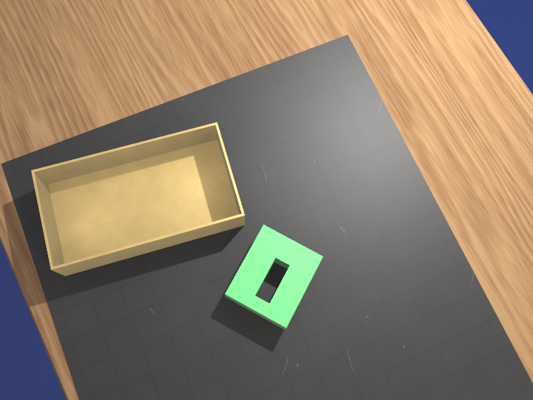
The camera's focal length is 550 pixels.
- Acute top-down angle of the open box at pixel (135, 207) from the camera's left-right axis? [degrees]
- 17 deg
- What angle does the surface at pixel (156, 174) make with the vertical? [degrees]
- 90 deg
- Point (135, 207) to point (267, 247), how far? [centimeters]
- 13.5 centimeters
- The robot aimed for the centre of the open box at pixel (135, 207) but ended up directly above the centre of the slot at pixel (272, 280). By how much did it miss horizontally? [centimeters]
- 14.4 centimeters
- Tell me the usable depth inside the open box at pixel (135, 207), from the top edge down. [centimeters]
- 3.7 centimeters
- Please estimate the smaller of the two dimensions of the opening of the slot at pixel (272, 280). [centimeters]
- 1.5 centimeters
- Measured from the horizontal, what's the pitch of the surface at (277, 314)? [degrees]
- 0 deg
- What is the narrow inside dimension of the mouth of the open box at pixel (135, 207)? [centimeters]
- 8.9 centimeters
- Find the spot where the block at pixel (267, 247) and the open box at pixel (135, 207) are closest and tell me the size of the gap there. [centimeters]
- 1.7 centimeters
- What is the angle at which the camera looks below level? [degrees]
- 74 deg
